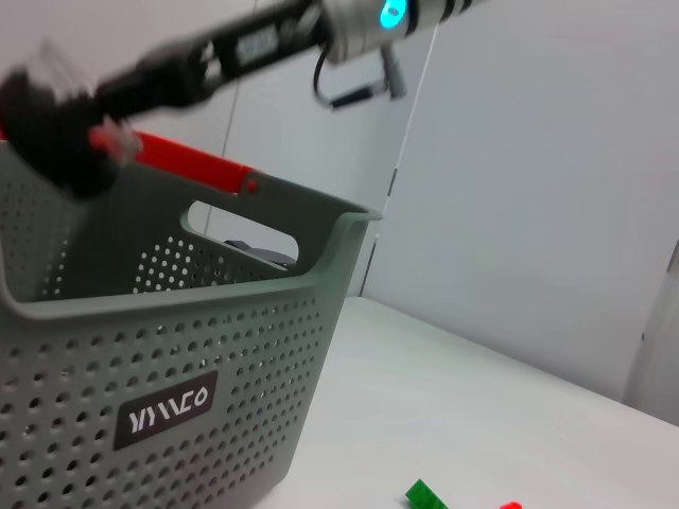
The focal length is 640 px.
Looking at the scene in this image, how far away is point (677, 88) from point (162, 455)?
79.7 cm

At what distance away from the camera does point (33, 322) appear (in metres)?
0.207

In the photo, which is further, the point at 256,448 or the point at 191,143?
the point at 191,143

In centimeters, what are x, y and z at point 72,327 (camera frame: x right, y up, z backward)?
(-8.9, -2.4, -22.3)

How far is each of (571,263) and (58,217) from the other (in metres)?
0.663

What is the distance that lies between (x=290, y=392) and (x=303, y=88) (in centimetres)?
44.0

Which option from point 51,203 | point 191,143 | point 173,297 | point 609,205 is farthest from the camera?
point 609,205

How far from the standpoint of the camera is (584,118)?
872mm

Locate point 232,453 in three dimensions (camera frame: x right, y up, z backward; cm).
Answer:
(-5.3, -10.4, -34.5)

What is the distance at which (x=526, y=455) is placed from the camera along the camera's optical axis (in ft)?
1.974

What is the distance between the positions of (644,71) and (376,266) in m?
0.453

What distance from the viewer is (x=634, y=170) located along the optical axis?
849mm

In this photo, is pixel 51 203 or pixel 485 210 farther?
pixel 485 210

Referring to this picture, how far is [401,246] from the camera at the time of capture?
39.06 inches

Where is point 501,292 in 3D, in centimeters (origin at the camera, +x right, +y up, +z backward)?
(24.2, -4.9, -93.1)

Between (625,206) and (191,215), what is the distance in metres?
0.566

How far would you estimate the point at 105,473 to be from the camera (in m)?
0.265

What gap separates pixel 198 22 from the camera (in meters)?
0.576

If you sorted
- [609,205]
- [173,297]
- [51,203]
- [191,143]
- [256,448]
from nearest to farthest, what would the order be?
1. [173,297]
2. [256,448]
3. [51,203]
4. [191,143]
5. [609,205]

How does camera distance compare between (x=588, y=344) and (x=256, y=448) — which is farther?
(x=588, y=344)

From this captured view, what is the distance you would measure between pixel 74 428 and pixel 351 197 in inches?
27.02

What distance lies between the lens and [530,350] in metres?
0.917

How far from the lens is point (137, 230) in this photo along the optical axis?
1.733ft
